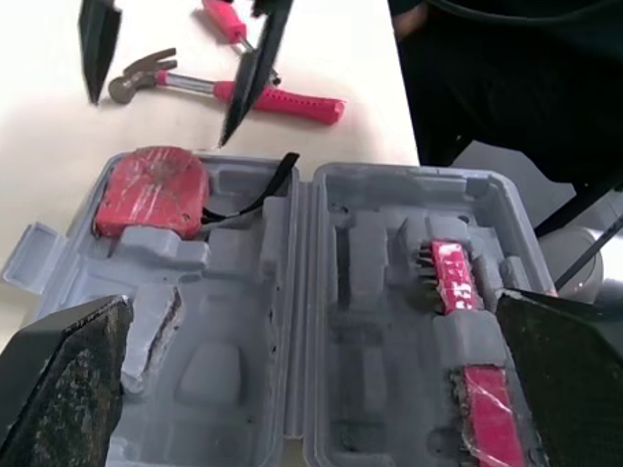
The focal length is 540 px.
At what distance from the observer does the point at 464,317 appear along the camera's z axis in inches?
9.76

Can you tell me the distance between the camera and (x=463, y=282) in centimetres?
26.6

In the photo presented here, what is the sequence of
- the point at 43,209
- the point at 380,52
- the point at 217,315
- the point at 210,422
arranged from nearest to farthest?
the point at 210,422
the point at 217,315
the point at 43,209
the point at 380,52

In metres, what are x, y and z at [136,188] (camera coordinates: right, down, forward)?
(-0.099, -0.025, 0.302)

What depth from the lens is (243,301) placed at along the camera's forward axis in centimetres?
26.4

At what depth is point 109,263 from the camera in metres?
0.268

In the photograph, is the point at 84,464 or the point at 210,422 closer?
the point at 84,464

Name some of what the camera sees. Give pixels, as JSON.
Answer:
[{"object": "pink-handled hammer", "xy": [224, 84]}]

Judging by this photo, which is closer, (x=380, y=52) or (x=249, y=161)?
(x=249, y=161)

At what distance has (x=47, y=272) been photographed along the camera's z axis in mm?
254

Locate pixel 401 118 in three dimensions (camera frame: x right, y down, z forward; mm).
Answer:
(66, -84, 411)

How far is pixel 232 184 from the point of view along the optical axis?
12.82 inches

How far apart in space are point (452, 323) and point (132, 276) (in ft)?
0.507

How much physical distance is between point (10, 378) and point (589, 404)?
7.7 cm

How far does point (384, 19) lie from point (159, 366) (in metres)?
0.423

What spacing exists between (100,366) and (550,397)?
0.234 ft

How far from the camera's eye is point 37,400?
0.198ft

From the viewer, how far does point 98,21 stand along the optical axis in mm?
275
